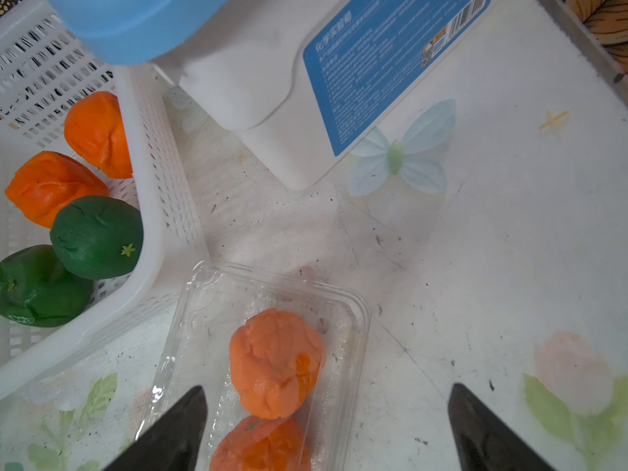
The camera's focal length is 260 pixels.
Q1. Is it wrong to say that the lumpy orange at (275, 345) sits right of the lid at (129, 31) from the camera's point of view?
Options: no | yes
A1. no

Q2. To find the lumpy orange at (275, 345) in the image after spotting the lid at (129, 31), should I look right or left?
Options: right | left
A2. right

